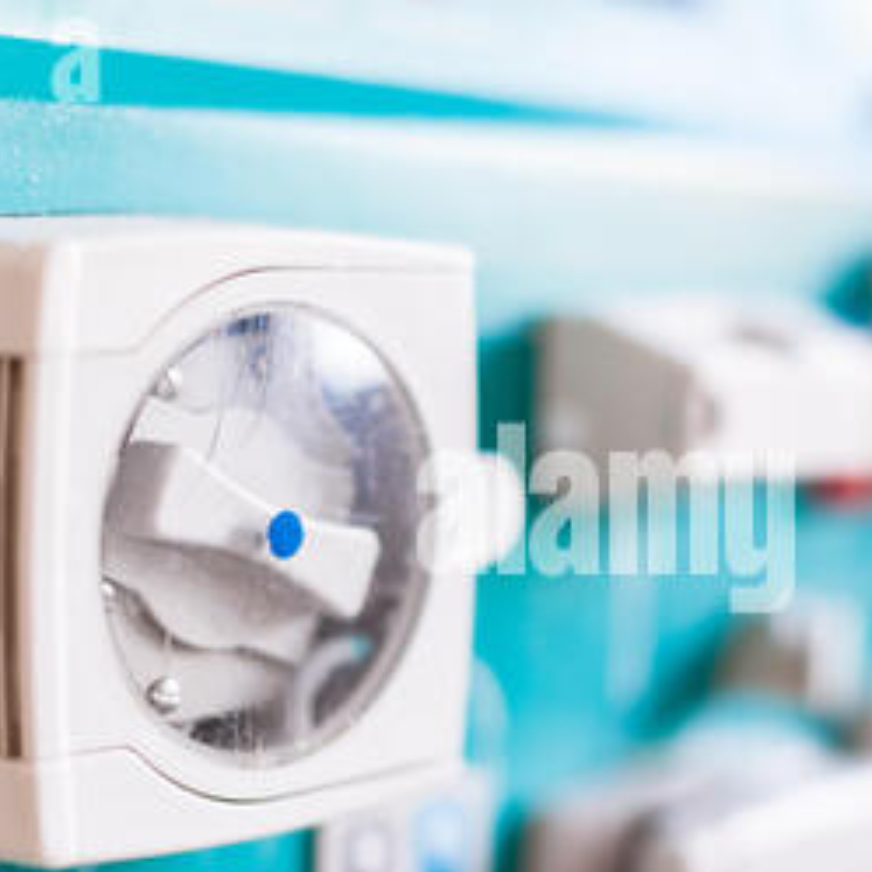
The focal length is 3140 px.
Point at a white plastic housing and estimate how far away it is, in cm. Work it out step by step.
Position in the image: (33, 506)
Edge pixels: (40, 863), (152, 225)
Span in the image = √((152 − 40)² + (863 − 225)²) = 648 px
Actual span ≈ 14.5 cm
Distance from the camera = focal length × actual span ÷ span in the image = 3140 × 14.5 ÷ 648 = 70.3 cm
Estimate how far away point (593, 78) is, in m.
0.927
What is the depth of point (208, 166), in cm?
79.4
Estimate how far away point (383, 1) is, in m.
0.849
